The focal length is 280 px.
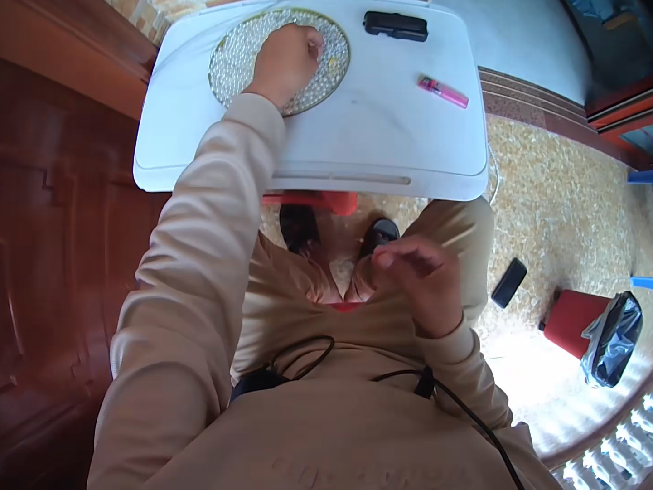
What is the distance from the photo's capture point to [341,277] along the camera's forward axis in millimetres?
878

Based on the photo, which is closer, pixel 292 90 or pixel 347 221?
pixel 292 90

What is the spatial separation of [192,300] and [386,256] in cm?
18.8

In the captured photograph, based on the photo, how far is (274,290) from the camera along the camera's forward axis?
0.486 metres

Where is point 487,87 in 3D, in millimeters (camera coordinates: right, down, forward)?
(624, -607, 812)

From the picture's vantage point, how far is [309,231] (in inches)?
32.97

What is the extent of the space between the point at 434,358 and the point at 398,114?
0.333m

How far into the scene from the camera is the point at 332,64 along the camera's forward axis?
1.205ft

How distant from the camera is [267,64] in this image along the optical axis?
267 millimetres

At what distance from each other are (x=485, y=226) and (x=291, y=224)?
545 millimetres

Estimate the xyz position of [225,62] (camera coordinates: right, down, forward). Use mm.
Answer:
(-165, -303, 365)

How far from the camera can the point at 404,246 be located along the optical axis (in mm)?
275

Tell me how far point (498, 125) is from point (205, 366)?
1110 mm

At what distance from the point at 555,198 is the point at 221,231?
3.830ft

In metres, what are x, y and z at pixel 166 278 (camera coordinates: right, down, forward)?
(-0.136, 0.028, 0.208)

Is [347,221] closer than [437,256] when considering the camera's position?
No

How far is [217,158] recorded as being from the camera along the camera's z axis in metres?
0.244

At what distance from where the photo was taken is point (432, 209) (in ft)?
1.617

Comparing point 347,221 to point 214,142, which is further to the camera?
point 347,221

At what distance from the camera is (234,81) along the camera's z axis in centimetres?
36.5

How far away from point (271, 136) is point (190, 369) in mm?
239
